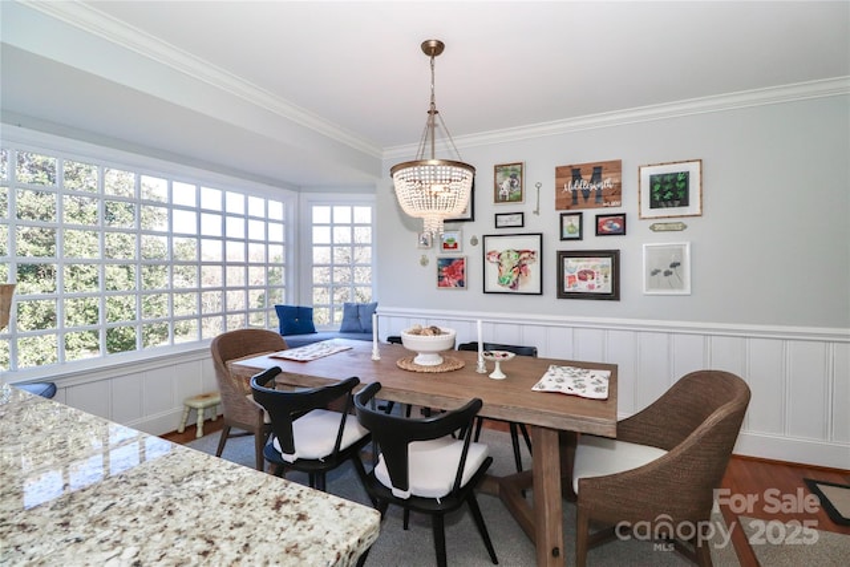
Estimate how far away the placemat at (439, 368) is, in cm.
215.4
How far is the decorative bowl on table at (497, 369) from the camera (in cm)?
203.9
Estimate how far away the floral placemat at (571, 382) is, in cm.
183.4
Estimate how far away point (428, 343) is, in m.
2.06
